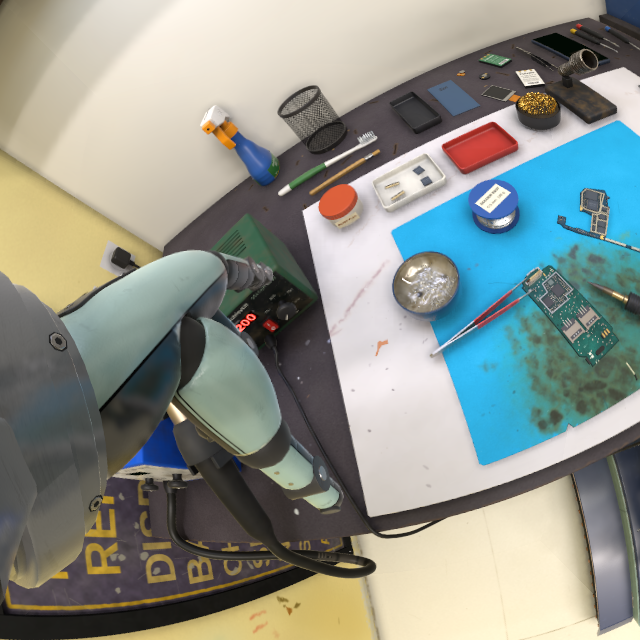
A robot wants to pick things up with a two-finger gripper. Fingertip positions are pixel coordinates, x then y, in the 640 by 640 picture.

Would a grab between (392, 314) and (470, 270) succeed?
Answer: Yes

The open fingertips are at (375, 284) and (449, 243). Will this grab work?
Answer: No

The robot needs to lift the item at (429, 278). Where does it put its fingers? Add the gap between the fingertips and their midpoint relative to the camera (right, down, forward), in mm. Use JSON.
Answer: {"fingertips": [[392, 313], [468, 268]], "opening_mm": 87, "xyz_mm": [107, -28, 304]}

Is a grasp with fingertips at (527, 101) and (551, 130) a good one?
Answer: Yes

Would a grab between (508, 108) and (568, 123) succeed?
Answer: Yes

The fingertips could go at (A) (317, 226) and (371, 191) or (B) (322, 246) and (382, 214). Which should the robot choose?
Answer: A

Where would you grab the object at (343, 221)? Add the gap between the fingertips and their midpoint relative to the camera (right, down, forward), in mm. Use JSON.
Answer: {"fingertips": [[322, 227], [366, 192]], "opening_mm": 74, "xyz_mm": [32, -143, 406]}

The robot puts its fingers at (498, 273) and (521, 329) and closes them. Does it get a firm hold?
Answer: Yes

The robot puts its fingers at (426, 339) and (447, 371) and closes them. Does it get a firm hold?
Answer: No

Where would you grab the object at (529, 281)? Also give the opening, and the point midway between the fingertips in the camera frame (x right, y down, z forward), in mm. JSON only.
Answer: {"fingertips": [[480, 302], [503, 329]], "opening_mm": 34, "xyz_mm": [153, -4, 262]}

